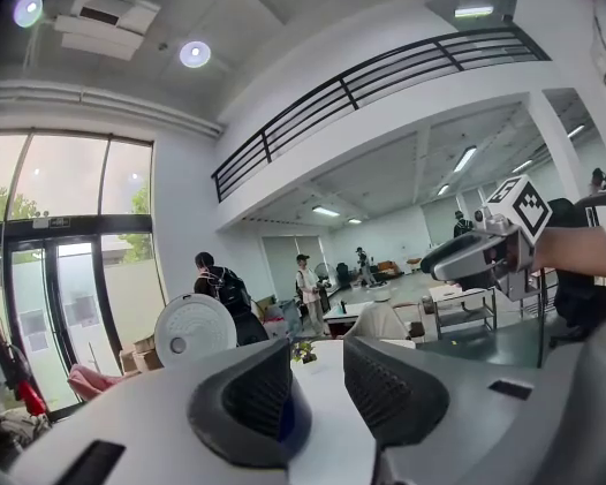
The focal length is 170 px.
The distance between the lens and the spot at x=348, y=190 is 3.9 meters.
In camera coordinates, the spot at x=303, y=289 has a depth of 3.4 meters.
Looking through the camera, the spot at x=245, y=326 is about 1.6 meters away.
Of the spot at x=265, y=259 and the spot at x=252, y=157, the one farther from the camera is the spot at x=265, y=259.
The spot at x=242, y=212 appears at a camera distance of 3.0 meters.
